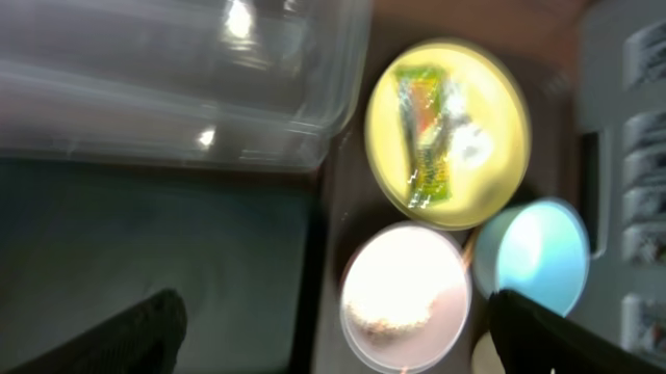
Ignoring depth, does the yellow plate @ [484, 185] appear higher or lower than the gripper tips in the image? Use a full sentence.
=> In the image, the yellow plate @ [484, 185] appears higher than the gripper tips.
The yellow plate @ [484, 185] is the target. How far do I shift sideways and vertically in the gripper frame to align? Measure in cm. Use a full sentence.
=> Aligning the claw with the yellow plate @ [484, 185] in the end effector's frame takes 16.2 cm right and 8.6 cm down.
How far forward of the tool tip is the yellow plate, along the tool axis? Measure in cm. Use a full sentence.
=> Moving straight along its axis, the tool tip reaches the level of the yellow plate after 26.0 cm.
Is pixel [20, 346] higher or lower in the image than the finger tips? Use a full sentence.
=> In the image, pixel [20, 346] appears lower than the finger tips.
